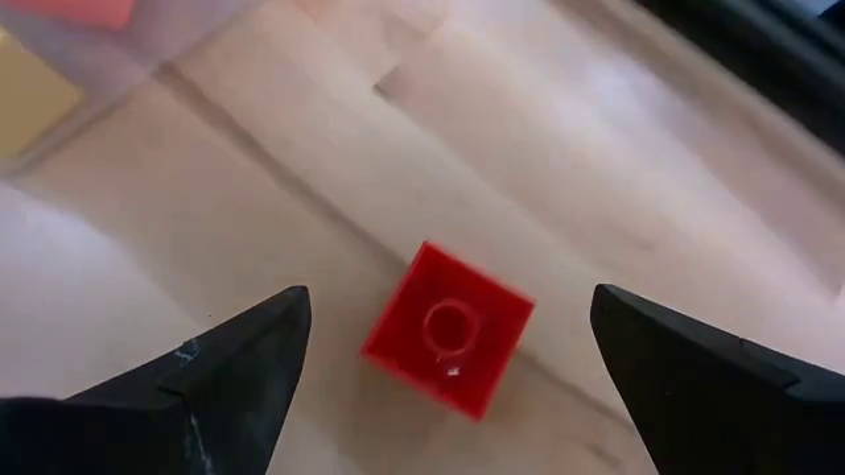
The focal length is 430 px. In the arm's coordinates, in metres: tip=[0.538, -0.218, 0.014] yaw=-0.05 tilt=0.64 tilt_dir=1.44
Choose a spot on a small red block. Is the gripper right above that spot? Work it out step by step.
Small red block: at (449, 327)
Going straight down, the gripper lands at: (462, 307)
Gap right in the image ≈ -0.004 m
Gap up in the image ≈ -0.005 m
Image right, in the arm's axes = (cos(yaw), sin(yaw)) = (cos(-0.05), sin(-0.05)) = (0.999, -0.050)
Image up, in the arm's axes = (-sin(yaw), cos(yaw)) = (0.050, 0.999)
Move = gap right × image right + gap up × image up = -0.004 × (0.999, -0.050) + (-0.005) × (0.050, 0.999) = (-0.004, -0.005) m
New position = tip + move = (0.538, -0.218) + (-0.004, -0.005) = (0.534, -0.223) m
Length of the move = √((-0.004)² + (-0.005)²) = 0.006 m
Lined up (within 0.02 m)? 0.006 < 0.02, so yes
